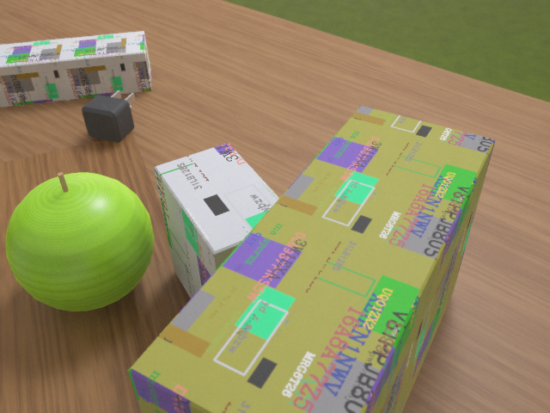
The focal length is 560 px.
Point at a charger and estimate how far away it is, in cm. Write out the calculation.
Position in the image: (109, 117)
Edges: (82, 114), (131, 117)
Size in the image = sqrt((131 - 82)^2 + (117 - 114)^2) = 49 px
True size: about 3.5 cm
Distance = focal length * true size / size in the image = 560 * 3.5 / 49 = 40.0 cm
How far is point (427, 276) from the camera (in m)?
0.178
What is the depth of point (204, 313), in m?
0.168
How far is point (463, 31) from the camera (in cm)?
246.6
